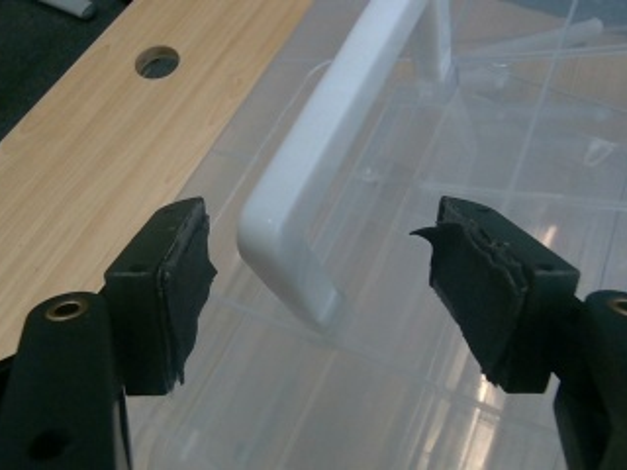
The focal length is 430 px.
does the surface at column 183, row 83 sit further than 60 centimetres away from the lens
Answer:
no
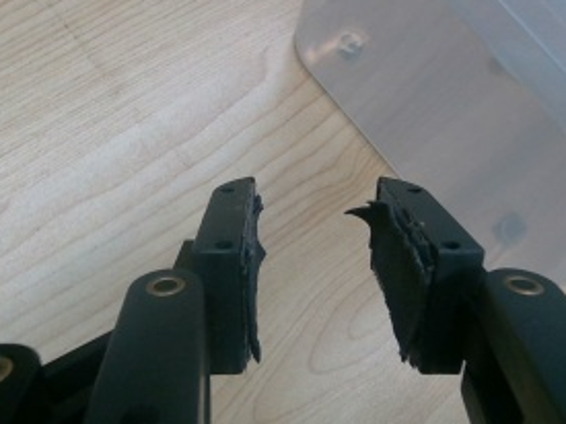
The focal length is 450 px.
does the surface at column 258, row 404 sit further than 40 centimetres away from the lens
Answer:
no
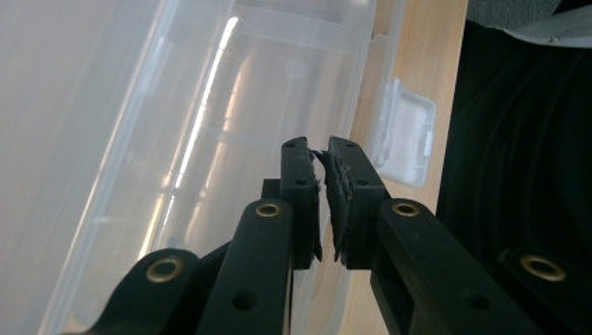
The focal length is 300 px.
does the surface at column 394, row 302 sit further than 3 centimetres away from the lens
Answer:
yes
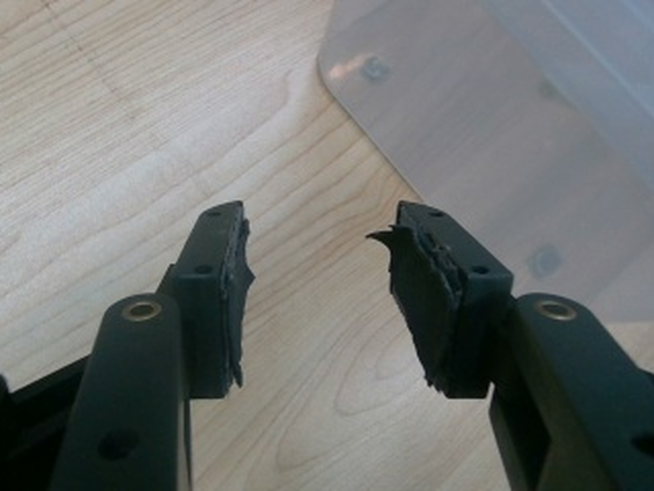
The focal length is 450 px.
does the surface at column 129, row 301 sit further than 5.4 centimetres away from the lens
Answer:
yes
